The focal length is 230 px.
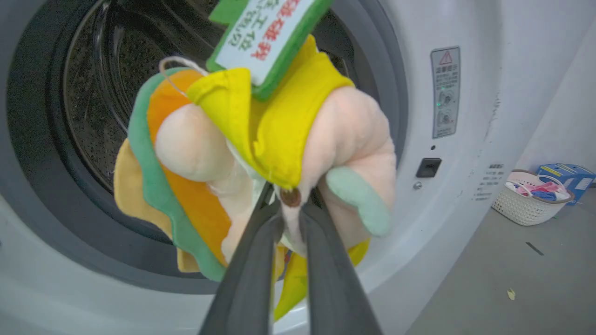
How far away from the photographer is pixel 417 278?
0.981ft

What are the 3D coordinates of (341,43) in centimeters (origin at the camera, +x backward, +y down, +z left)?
(-17.0, -9.0, -3.5)

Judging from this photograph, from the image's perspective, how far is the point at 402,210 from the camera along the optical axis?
0.852 feet

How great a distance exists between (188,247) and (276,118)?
9.6 cm

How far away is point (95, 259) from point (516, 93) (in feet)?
1.349

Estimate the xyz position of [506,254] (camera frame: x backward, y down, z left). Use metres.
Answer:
(-0.786, 0.332, -0.765)

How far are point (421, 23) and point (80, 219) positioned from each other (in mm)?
341

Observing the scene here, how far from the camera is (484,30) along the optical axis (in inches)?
6.55

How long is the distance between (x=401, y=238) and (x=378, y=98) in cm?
18.3

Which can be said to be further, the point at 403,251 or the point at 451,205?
the point at 403,251

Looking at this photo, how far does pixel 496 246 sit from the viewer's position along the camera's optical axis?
815 mm

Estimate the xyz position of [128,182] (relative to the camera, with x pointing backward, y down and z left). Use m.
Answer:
(-0.128, 0.011, 0.095)

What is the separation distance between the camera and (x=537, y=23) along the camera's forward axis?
16.1cm

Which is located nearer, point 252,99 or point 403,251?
point 252,99

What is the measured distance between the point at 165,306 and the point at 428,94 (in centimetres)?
35.7

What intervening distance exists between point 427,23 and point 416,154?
11.5cm

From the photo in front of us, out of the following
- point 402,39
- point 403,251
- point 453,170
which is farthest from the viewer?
point 403,251

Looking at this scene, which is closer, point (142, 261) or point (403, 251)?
point (142, 261)

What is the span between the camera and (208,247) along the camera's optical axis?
0.132 meters

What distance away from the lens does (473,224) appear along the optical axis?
266 mm

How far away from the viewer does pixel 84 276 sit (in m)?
0.218

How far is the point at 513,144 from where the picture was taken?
0.710ft

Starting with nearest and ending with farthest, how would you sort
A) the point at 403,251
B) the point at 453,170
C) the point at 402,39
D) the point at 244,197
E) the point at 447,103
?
the point at 244,197
the point at 402,39
the point at 447,103
the point at 453,170
the point at 403,251
